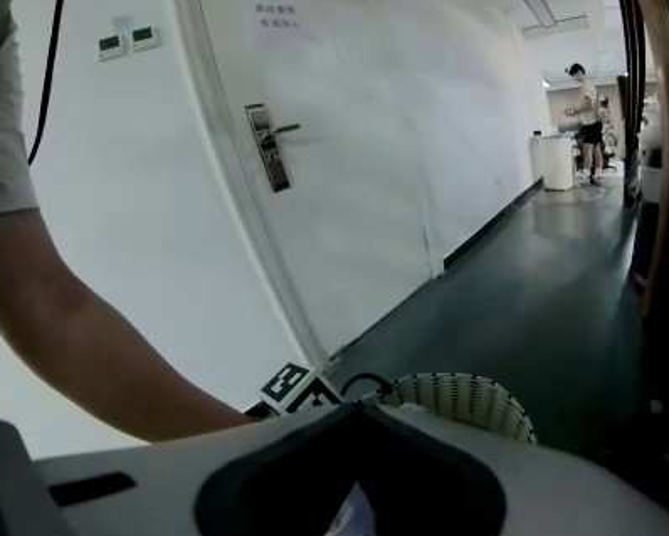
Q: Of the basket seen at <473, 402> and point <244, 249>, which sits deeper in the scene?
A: point <244, 249>
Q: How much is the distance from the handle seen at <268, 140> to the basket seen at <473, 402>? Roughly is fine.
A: 104cm
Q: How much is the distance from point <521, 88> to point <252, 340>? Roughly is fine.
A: 399cm
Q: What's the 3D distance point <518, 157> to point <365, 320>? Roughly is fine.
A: 265cm
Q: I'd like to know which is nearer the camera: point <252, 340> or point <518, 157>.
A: point <252, 340>
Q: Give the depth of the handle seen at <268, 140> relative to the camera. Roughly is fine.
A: 89cm
